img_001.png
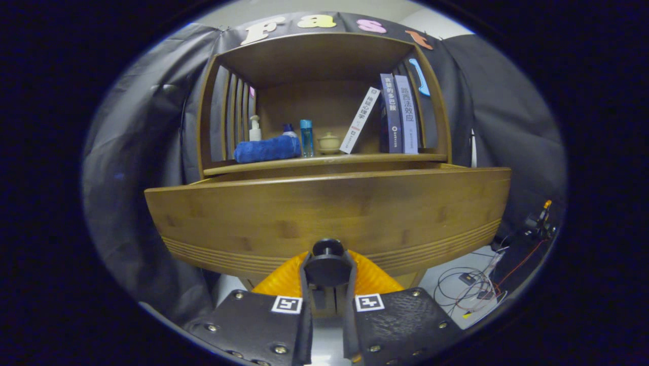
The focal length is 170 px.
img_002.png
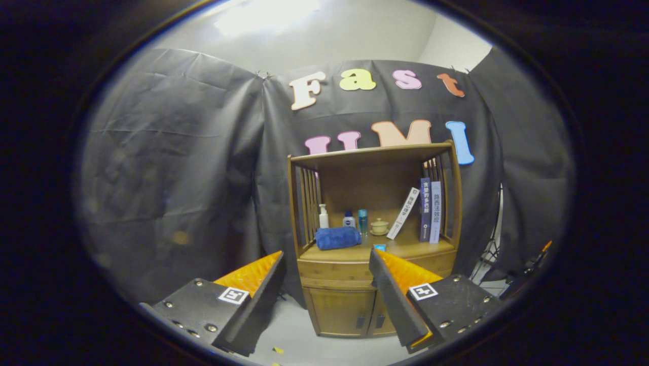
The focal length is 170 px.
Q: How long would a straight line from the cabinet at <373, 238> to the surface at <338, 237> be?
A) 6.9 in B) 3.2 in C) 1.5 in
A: A
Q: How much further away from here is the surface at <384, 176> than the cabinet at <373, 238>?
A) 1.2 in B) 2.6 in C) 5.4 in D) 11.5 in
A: C
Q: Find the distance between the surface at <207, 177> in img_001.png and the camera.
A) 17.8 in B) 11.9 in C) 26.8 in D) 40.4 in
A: B
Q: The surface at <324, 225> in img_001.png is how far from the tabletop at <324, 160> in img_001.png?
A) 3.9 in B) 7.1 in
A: B
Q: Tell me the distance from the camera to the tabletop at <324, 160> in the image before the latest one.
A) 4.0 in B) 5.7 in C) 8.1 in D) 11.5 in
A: D
